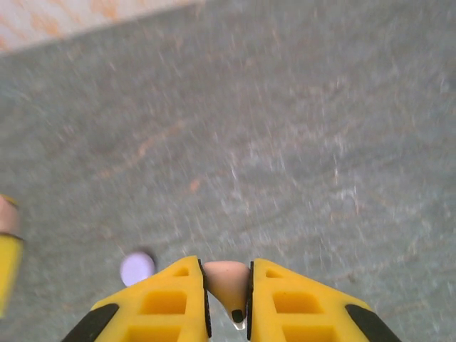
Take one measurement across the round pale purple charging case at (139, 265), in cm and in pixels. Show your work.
Actual size ≈ 4.9 cm
Endpoints: (120, 275), (152, 259)
Size in the image = √((152 - 120)² + (275 - 259)²) = 36 px
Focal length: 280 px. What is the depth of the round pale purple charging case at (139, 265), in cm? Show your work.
Distance = focal length · actual size / size in the image = 280 · 4.9 / 36 = 38.1 cm
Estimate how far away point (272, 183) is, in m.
0.377
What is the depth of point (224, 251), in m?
0.371
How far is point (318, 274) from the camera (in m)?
0.332
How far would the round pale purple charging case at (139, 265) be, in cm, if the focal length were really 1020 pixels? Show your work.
Distance = focal length · actual size / size in the image = 1020 · 4.9 / 36 = 138.8 cm
